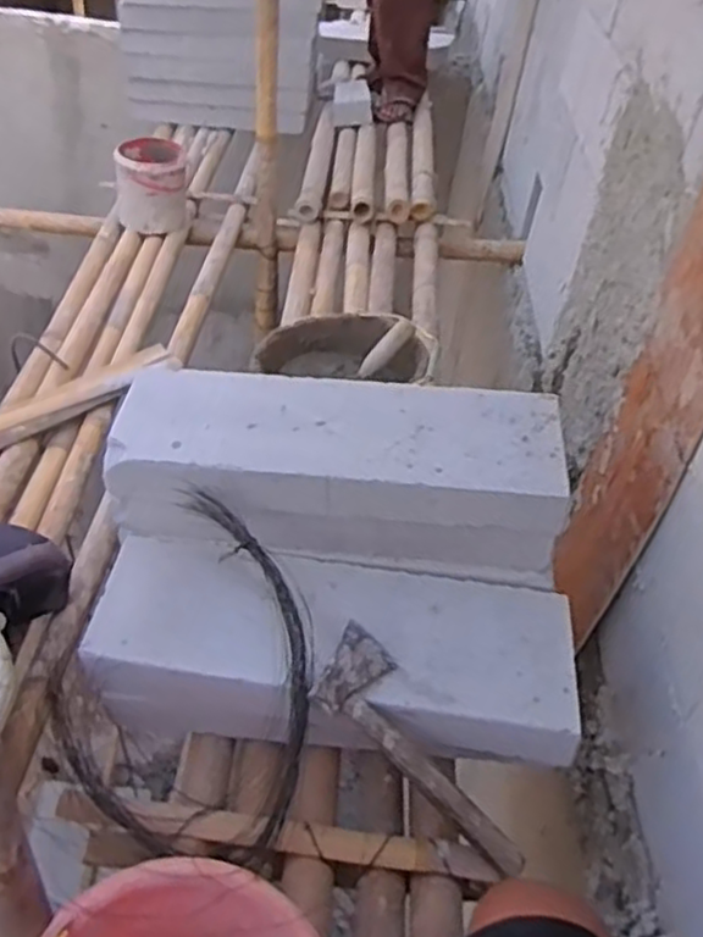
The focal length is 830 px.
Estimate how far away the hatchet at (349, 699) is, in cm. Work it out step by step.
Edges: (324, 670), (526, 862)
Physical size ≈ 32.7 cm
Size in the image = √((526 - 324)² + (862 - 670)²) = 279 px
Depth = focal length · physical size / size in the image = 830 · 32.7 / 279 = 97.3 cm
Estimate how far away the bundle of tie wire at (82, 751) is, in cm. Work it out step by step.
Edges: (213, 496), (213, 856)
Physical size ≈ 44.2 cm
Size in the image = 856 - 496 = 360 px
Depth = focal length · physical size / size in the image = 830 · 44.2 / 360 = 101.9 cm
